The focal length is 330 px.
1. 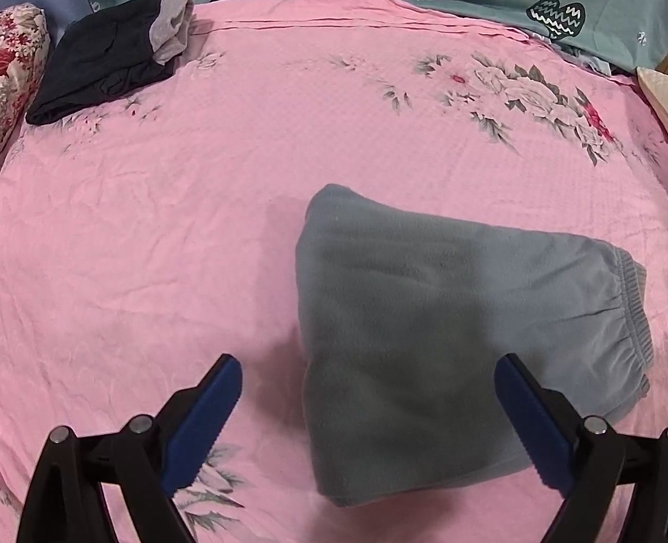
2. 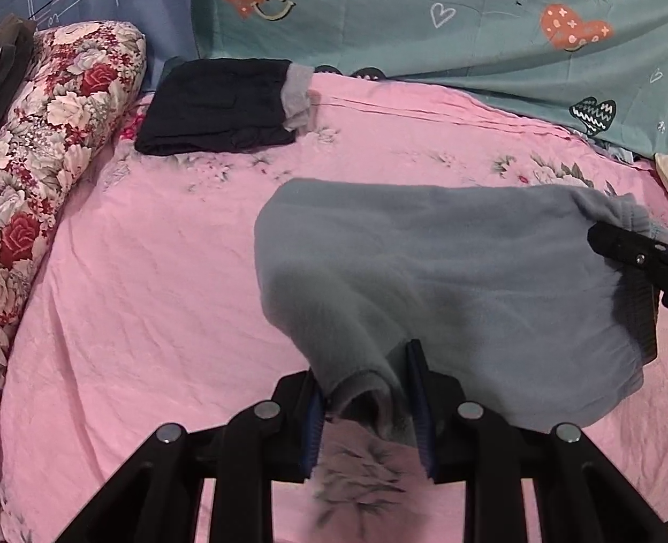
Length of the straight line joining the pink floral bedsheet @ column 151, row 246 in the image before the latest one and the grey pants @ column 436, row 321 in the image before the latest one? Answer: 21 cm
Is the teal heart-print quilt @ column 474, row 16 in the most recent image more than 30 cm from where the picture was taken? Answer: Yes
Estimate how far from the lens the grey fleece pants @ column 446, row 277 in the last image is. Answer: 15 cm
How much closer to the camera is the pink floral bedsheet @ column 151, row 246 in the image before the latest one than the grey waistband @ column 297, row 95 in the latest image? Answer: 16 cm
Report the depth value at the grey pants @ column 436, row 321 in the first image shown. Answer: 18 cm
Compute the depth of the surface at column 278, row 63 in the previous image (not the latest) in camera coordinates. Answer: 33 cm
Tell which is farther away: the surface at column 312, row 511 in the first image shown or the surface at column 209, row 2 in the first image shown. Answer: The surface at column 209, row 2 in the first image shown
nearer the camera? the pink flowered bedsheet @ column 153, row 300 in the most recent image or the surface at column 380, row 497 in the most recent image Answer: The surface at column 380, row 497 in the most recent image
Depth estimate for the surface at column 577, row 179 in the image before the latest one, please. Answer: 28 cm
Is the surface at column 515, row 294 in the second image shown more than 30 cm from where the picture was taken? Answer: No
